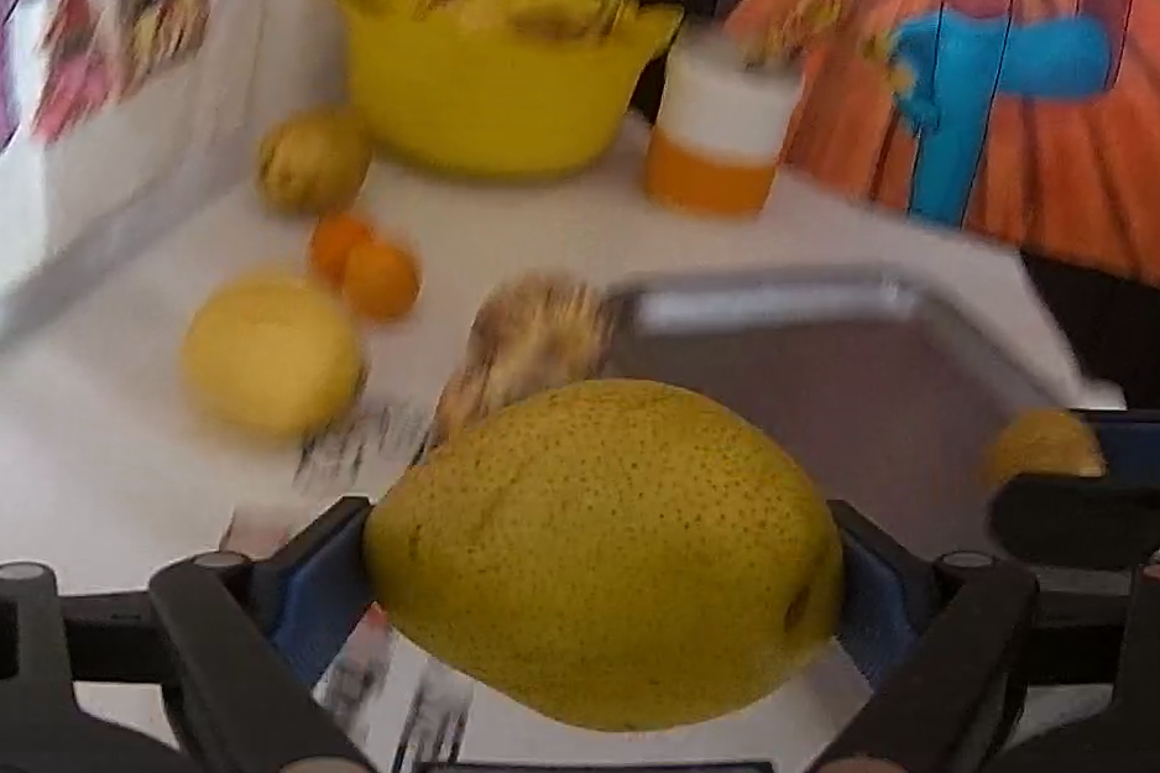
Would it be a mistake to describe the yellow round fruit at [271, 353] as being to the right of the orange-white cup in this photo?
Options: yes | no
yes
Would a person facing the camera need to reach to their left to get the yellow round fruit at [271, 353]?
Options: no | yes
no
